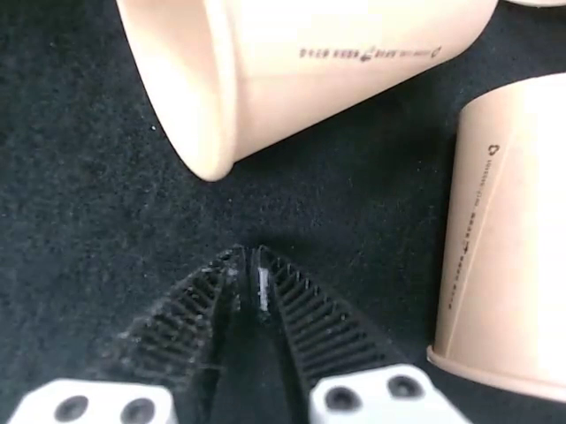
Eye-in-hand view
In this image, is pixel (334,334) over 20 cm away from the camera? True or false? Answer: false
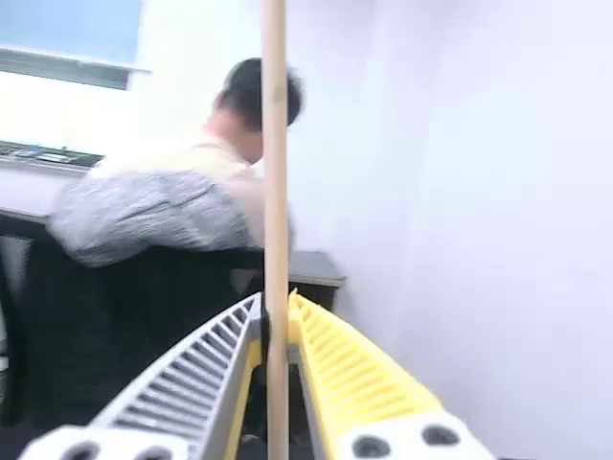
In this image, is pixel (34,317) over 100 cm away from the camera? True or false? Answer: false
